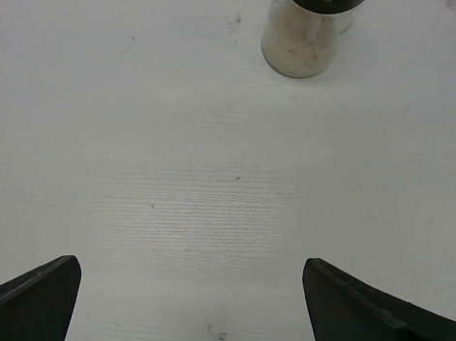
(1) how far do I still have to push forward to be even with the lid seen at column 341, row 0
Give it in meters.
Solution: The lid seen at column 341, row 0: 0.17 meters.
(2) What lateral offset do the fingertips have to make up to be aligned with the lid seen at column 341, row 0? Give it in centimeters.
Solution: I'd say 9 centimeters to the right.
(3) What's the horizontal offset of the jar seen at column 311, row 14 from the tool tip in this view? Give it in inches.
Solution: Close to 3 inches to the right.
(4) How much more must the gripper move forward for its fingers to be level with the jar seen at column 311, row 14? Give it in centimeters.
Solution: Something like 18 centimeters.
